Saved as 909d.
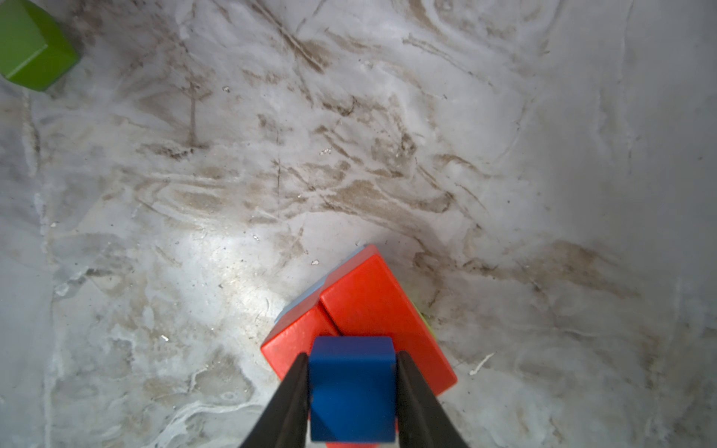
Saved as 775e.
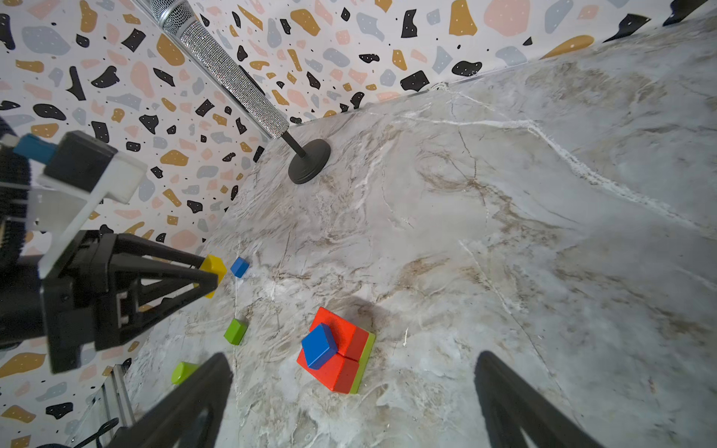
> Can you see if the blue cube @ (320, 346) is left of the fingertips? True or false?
true
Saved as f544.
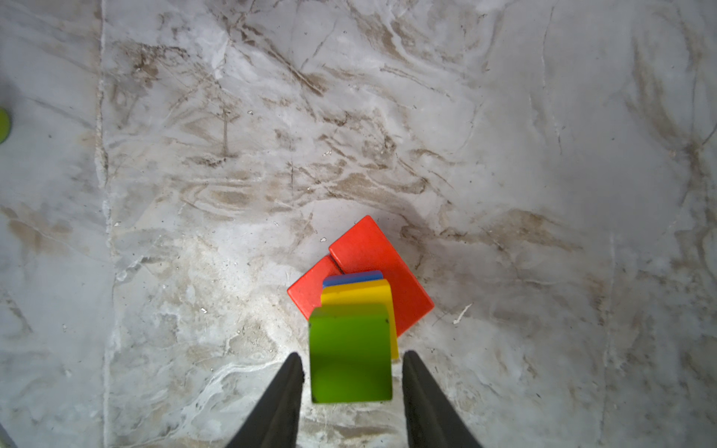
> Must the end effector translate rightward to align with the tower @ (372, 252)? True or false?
true
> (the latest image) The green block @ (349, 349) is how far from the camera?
9.1 cm
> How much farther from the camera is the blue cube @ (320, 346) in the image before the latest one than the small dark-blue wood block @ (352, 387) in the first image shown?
17.0 cm
